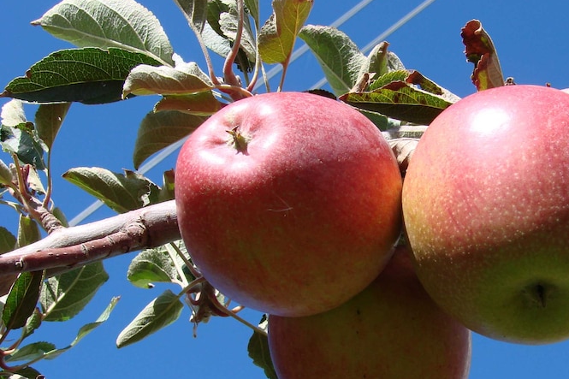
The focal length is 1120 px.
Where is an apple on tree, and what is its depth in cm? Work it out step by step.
Position in the image: (525, 214)
Edge pixels: (492, 91), (559, 340)
Span in pixels = √((559 - 492)² + (340 - 91)²) = 258 px
Real span ≈ 7.8 cm
Distance from the camera = focal length × real span / span in pixels = 1120 × 7.8 / 258 = 33.9 cm
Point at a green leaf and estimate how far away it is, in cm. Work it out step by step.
Position in the image: (108, 24)
Edge pixels: (46, 12), (168, 39)
Span in pixels = √((168 - 46)² + (39 - 12)²) = 125 px
Real span ≈ 4.8 cm
Distance from the camera = focal length × real span / span in pixels = 1120 × 4.8 / 125 = 43.0 cm
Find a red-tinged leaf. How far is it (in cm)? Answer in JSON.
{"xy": [284, 25], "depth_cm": 41.8}
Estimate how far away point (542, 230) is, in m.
0.327
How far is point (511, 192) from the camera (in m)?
0.333
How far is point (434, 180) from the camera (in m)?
0.347
